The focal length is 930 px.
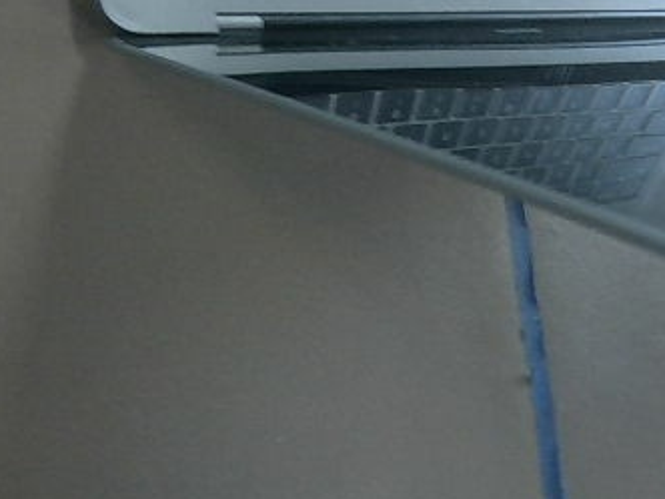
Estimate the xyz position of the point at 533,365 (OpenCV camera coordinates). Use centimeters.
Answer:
(7.4, 4.3, 34.4)

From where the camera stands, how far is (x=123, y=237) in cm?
26.0

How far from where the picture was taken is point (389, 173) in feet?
1.016

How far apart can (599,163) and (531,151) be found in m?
0.012

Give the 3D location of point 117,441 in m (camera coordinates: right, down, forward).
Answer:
(-0.058, 0.052, 0.258)

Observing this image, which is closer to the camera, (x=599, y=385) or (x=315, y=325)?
(x=315, y=325)

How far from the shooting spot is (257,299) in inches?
11.12

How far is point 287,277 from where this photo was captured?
0.288 meters

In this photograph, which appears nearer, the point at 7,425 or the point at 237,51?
the point at 7,425

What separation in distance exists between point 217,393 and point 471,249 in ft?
0.352

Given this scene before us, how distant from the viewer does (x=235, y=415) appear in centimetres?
27.8

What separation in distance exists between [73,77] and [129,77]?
1.6 cm

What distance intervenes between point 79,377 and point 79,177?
0.053m

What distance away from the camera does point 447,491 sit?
0.320 meters

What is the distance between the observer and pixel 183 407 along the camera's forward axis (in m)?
0.269

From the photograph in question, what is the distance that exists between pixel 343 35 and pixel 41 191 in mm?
106

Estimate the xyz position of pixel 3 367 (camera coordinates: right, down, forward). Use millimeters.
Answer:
(-84, 30, 242)

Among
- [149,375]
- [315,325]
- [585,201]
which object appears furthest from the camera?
[315,325]

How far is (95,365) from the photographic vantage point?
255mm

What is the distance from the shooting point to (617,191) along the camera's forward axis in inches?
5.07

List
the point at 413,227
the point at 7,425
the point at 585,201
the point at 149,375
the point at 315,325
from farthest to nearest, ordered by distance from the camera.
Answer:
the point at 413,227
the point at 315,325
the point at 149,375
the point at 7,425
the point at 585,201

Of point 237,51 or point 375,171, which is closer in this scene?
point 237,51

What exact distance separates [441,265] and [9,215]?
0.145m
